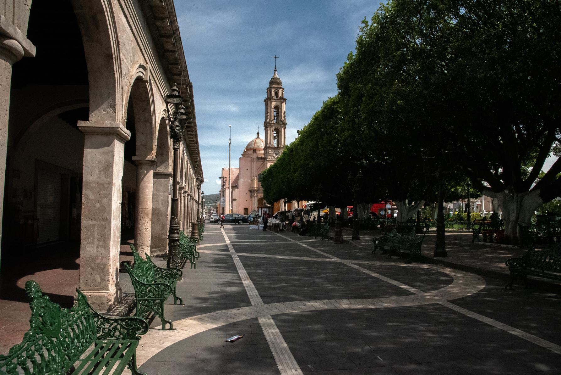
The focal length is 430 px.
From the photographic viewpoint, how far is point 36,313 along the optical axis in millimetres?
2730

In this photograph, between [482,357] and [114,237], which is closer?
[482,357]

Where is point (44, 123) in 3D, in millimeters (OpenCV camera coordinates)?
(-7533, -2050, 13625)

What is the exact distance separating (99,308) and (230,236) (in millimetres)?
21222

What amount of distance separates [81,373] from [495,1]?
49.0 ft

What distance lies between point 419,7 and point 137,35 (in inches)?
449

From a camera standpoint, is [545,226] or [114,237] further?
[545,226]

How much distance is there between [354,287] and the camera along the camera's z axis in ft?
28.3

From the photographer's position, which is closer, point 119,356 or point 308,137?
point 119,356

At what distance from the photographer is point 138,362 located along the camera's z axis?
4348 mm

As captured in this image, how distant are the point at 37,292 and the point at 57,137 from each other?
14.2m

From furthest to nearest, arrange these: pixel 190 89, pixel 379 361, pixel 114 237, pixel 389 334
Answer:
pixel 190 89, pixel 114 237, pixel 389 334, pixel 379 361

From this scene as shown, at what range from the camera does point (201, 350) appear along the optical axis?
4754 mm

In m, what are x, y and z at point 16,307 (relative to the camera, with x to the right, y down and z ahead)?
(-3.72, 1.70, 6.03)

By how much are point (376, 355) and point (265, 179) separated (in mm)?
72477

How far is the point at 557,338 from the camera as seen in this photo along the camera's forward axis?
5.10m

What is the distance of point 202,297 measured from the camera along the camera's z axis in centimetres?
764

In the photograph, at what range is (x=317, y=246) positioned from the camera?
19500mm

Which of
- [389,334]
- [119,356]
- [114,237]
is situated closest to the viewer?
[119,356]

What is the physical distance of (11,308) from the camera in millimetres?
5953

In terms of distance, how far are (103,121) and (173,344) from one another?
10.9 ft

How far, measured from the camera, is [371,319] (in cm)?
605

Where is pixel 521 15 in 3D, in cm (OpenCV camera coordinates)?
(731, -521, 1295)
